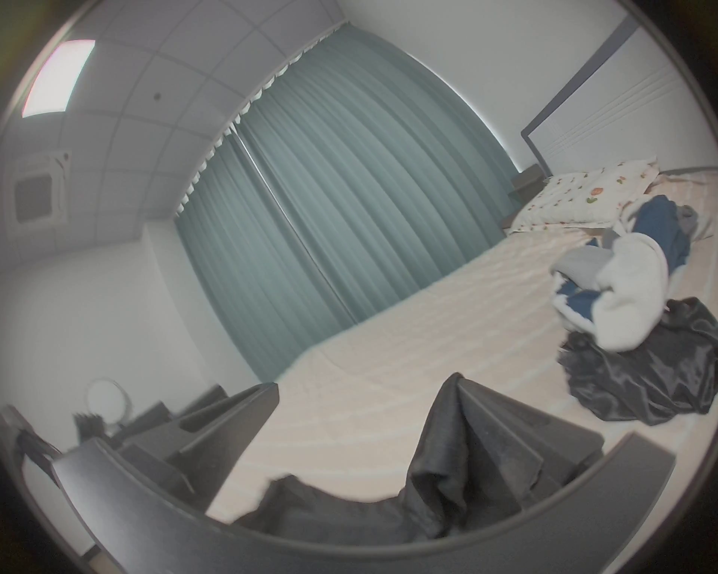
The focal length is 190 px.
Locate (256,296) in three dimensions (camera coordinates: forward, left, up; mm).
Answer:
(1866, 1056, -96)

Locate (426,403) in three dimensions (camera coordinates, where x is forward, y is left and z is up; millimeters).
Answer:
(308, -124, -210)

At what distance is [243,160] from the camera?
1.556 m

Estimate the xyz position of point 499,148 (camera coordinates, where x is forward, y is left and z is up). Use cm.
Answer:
(100.8, -101.3, 99.5)

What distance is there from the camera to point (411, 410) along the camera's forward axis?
0.313 m

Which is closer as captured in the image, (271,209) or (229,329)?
(271,209)

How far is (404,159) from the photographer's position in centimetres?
121.4

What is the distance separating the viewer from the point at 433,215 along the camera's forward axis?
125.8 cm

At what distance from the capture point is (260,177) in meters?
1.546

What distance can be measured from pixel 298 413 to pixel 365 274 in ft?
3.641

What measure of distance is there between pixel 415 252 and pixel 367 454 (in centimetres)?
127.4

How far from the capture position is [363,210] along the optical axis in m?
1.384

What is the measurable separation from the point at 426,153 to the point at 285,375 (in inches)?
68.98

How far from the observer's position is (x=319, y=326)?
172.0cm

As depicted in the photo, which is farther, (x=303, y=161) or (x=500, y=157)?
(x=303, y=161)

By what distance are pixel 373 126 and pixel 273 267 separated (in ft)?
4.835

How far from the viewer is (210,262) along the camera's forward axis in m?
1.982

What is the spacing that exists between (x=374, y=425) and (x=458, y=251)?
1265 mm

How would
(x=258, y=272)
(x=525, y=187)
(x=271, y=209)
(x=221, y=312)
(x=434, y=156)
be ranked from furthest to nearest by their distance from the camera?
(x=221, y=312) → (x=258, y=272) → (x=271, y=209) → (x=434, y=156) → (x=525, y=187)

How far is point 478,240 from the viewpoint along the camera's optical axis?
3.957ft

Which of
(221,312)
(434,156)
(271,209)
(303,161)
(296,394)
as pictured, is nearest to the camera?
(296,394)

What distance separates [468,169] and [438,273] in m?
0.783

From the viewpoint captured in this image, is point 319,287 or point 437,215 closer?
point 437,215
